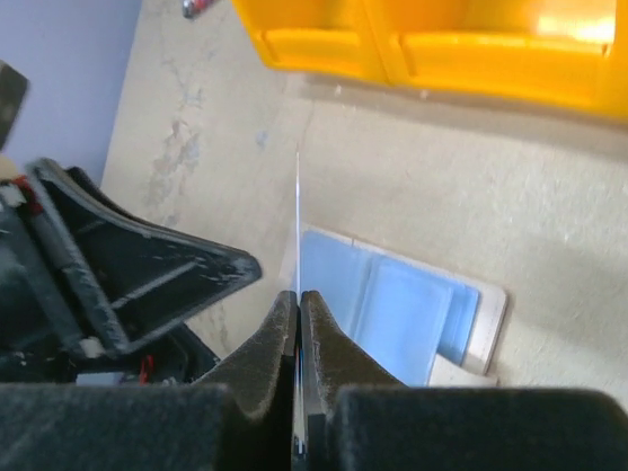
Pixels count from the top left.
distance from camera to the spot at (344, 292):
29.8 centimetres
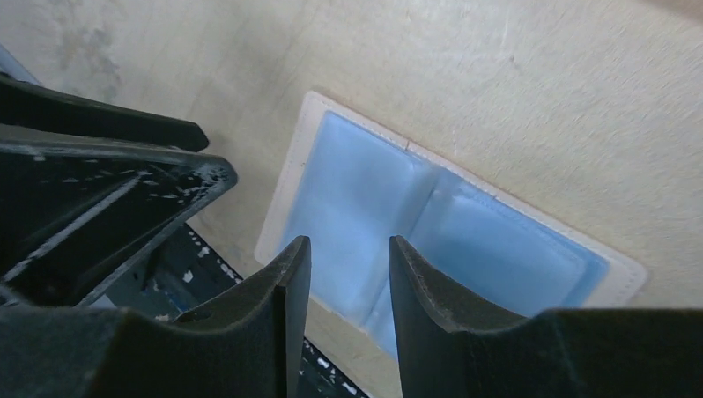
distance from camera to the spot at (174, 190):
14.4 centimetres
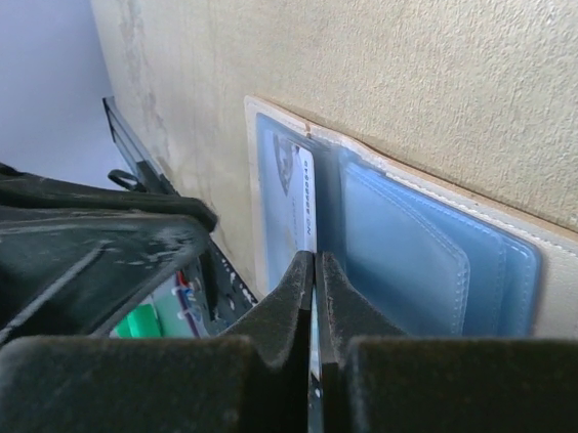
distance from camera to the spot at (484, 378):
3.1 centimetres
